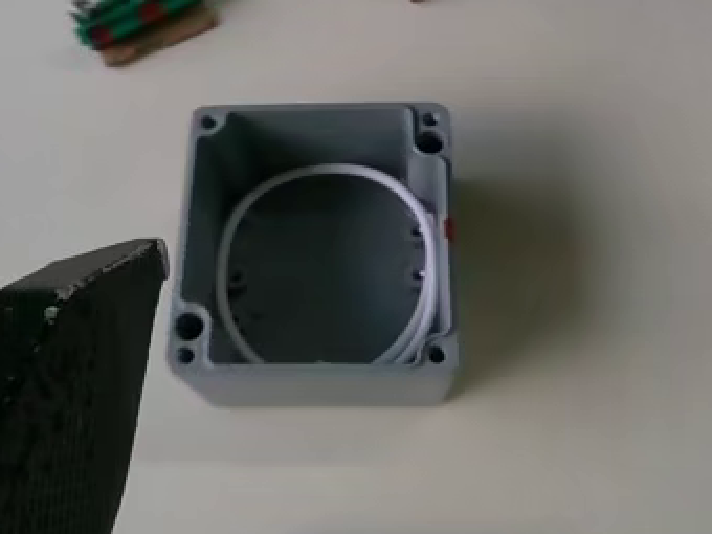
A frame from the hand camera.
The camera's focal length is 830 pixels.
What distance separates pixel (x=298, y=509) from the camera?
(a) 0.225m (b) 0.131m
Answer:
a
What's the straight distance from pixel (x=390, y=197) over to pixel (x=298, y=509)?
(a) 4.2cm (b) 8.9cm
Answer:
b
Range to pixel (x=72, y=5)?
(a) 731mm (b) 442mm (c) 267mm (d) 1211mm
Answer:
c
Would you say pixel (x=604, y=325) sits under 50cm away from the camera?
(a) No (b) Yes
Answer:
b
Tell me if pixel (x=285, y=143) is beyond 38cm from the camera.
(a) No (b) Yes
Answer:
a
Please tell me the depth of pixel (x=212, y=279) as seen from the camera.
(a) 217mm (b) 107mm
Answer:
a
